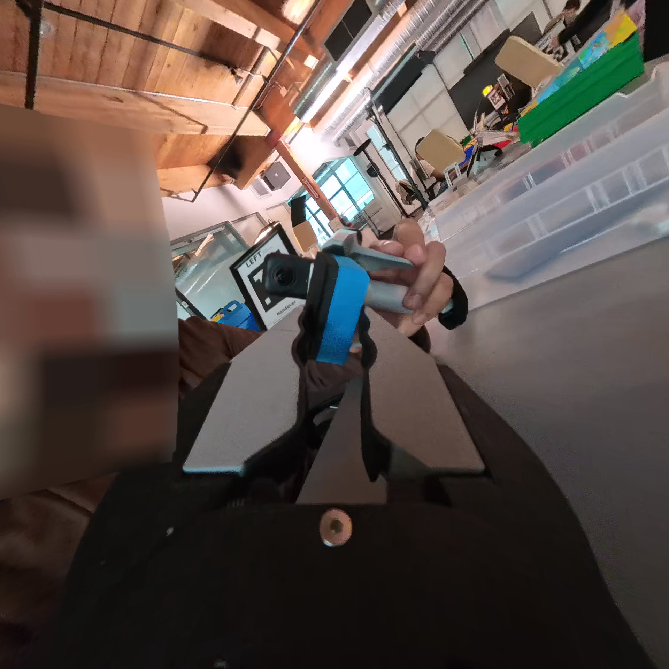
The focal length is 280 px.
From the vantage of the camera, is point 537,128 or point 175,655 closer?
point 175,655

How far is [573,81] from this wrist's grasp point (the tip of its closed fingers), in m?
1.188

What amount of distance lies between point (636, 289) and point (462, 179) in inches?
60.13

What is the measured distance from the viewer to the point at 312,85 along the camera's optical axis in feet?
12.578

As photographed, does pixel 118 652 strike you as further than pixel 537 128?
No

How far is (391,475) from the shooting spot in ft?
0.235

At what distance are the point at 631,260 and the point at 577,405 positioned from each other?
17.4 cm

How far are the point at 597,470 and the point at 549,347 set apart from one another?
0.115 metres

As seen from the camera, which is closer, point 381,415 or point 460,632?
point 460,632

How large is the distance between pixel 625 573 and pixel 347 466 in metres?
0.203

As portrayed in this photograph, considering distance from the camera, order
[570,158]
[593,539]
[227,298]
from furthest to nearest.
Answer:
1. [227,298]
2. [570,158]
3. [593,539]

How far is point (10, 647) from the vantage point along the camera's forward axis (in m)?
0.218

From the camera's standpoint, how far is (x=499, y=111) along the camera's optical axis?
4050 mm

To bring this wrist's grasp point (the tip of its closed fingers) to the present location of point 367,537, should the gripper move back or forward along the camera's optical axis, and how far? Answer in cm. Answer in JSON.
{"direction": "back", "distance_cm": 10.4}

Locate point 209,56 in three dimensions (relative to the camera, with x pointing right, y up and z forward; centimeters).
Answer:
(-145.8, 323.8, 326.6)

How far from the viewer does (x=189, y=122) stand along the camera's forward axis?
344.0 centimetres

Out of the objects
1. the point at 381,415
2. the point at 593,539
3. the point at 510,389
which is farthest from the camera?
the point at 510,389

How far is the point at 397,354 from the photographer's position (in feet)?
0.324

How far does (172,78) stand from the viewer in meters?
3.190

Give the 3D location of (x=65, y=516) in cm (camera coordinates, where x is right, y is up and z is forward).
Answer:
(-26.6, -18.0, 27.8)

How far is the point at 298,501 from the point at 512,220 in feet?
1.183

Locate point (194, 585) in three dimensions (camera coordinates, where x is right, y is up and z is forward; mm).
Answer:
(-21, -38, 43)

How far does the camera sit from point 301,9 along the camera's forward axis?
3620 millimetres

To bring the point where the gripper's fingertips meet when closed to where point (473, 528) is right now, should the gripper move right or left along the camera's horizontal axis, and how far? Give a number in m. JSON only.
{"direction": "right", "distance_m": 0.025}

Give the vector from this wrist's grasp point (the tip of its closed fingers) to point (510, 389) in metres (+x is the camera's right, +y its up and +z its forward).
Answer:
(0.145, -0.059, 0.077)

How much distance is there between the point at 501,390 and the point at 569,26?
3.212 metres

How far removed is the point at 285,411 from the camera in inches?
3.03
